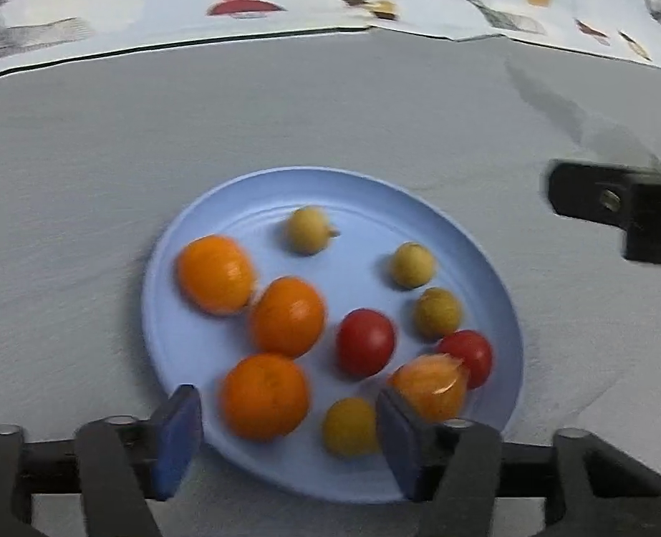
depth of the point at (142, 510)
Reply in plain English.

6.8 cm, roughly.

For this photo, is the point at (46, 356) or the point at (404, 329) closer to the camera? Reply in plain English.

The point at (46, 356) is the nearer one.

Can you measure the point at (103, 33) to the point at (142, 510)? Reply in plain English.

It comes to 42.8 cm.

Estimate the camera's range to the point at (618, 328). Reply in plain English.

Its depth is about 34.9 cm.

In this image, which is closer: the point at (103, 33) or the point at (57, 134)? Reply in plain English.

The point at (57, 134) is in front.

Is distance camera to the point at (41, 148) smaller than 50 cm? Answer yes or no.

yes

